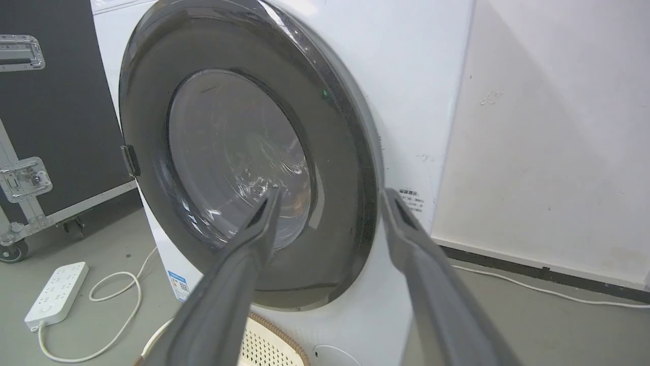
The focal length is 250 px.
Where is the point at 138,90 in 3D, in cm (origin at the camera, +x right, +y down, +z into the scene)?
(-30.3, -15.0, 39.6)

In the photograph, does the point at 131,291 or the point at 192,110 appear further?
the point at 131,291

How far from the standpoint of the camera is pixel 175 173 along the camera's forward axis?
0.475m

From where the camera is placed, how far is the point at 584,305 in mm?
675

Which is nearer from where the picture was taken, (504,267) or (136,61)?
(136,61)

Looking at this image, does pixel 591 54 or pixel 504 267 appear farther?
pixel 504 267

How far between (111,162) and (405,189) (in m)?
1.227

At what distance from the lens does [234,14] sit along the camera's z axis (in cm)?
25.9

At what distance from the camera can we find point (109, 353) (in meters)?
0.580

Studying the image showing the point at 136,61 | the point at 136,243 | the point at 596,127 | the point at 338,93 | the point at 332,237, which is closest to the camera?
the point at 338,93

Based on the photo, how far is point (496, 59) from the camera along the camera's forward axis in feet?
2.078

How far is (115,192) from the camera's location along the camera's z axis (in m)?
1.049

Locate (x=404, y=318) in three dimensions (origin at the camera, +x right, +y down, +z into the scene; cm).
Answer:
(12.1, 20.4, 36.7)

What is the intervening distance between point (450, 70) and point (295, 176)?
244 mm

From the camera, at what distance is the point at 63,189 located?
871 millimetres

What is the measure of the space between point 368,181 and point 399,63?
12.3 cm

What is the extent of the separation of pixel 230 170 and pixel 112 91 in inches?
10.85

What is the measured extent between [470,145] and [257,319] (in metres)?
0.729

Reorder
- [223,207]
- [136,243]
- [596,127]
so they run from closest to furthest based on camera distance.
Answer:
[223,207] → [596,127] → [136,243]

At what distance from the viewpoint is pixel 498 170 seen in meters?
0.714

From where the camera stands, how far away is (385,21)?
0.784 feet

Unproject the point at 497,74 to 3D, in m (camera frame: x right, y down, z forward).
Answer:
(0.462, -0.285, 0.643)

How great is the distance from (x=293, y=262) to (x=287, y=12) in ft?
1.041
